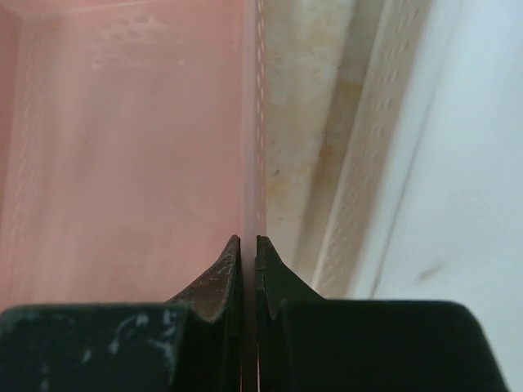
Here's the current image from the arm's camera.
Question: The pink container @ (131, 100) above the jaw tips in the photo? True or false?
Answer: True.

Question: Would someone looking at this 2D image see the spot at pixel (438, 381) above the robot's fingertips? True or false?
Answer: False.

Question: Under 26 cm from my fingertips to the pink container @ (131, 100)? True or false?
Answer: True.

